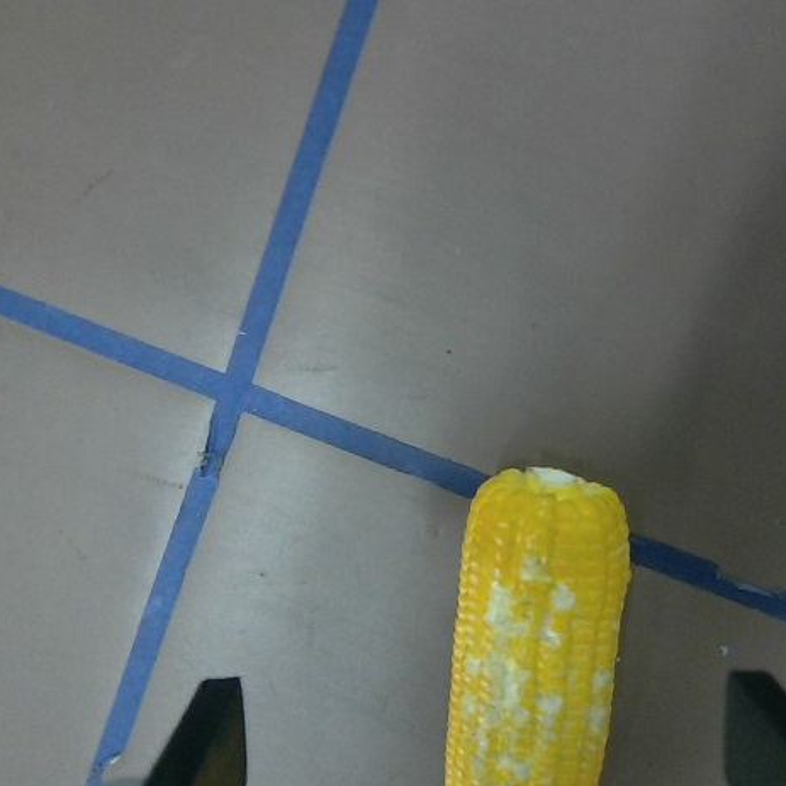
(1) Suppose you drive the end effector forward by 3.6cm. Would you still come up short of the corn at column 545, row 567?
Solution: Yes.
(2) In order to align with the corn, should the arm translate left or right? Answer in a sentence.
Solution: Relative to my fingers, the corn is on my right.
